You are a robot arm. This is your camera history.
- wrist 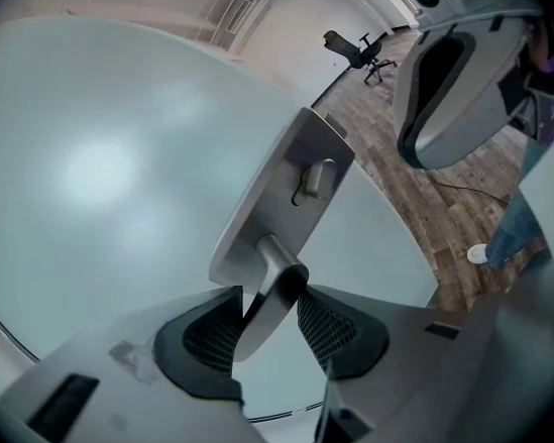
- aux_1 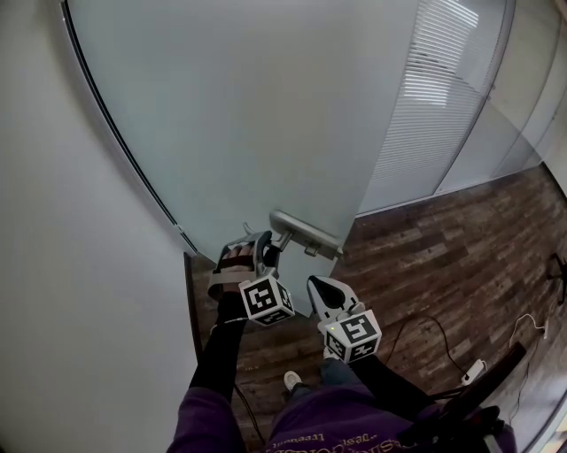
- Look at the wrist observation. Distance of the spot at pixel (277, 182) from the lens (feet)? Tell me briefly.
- Roughly 0.4 feet.
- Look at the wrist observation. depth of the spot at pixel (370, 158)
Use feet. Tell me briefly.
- It's 4.3 feet away.
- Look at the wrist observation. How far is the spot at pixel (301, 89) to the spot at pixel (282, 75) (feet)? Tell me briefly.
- ~1.9 feet
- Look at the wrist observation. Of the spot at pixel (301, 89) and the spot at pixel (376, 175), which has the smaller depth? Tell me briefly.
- The spot at pixel (376, 175).
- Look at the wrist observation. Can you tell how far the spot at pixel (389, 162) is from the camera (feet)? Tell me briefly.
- Its depth is about 3.7 feet.
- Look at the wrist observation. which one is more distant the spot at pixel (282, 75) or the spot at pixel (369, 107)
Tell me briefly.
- The farther one is the spot at pixel (282, 75).
